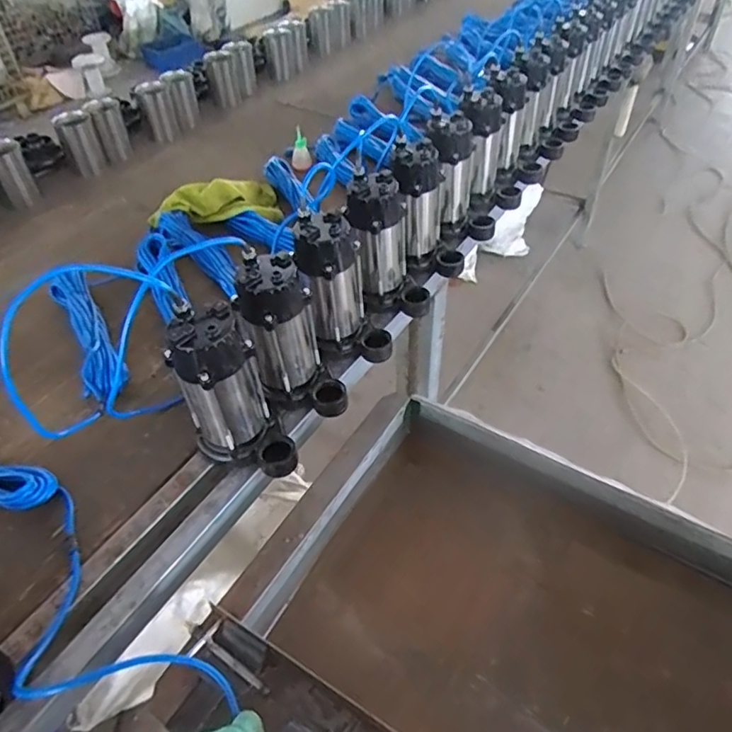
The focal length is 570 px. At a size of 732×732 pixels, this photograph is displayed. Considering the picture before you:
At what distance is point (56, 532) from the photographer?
78.9cm

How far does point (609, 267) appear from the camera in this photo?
8.222 feet

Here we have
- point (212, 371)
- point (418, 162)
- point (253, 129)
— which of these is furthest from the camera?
point (253, 129)

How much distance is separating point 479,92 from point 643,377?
128.5 centimetres

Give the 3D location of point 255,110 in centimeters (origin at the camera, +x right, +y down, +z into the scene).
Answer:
(-34.3, -79.8, 176.2)

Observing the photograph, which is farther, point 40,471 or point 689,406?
point 689,406

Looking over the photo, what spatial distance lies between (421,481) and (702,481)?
1156 millimetres

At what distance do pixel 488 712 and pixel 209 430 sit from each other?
0.55 metres

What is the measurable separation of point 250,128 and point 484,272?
122.1 centimetres

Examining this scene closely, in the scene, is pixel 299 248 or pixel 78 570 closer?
pixel 78 570

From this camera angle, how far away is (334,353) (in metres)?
0.97

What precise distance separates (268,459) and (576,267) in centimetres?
204.7

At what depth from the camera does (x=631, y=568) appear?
2.886ft

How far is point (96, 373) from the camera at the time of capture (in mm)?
941

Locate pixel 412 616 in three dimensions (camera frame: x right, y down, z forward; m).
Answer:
(0.072, 0.390, 0.881)

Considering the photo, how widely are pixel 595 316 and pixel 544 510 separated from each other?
1.48 m

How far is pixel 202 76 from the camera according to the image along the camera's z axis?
181.3 cm

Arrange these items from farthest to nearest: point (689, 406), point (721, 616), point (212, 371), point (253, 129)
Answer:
point (689, 406)
point (253, 129)
point (721, 616)
point (212, 371)

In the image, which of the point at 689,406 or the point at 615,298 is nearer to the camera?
the point at 689,406

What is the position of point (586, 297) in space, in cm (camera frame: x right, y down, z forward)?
(90.8, -28.1, 232.7)

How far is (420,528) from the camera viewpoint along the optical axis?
3.211 ft

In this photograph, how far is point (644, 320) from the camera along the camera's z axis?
2.26m

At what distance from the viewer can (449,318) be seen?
206.0 centimetres
